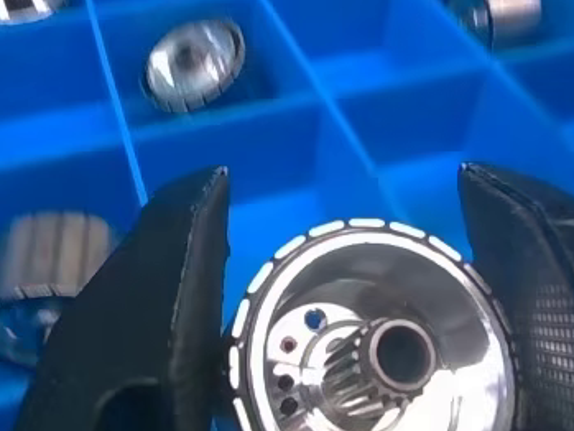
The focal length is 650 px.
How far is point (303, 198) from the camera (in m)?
0.191
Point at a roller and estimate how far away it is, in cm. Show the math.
Location: (372, 380)
Edges: (227, 369), (513, 369)
Size in the image = 513 - 227 = 286 px
Actual size ≈ 3.8 cm
Distance from the camera = focal length * actual size / size in the image = 650 * 3.8 / 286 = 8.6 cm
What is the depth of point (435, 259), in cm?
9.1
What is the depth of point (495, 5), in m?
0.219
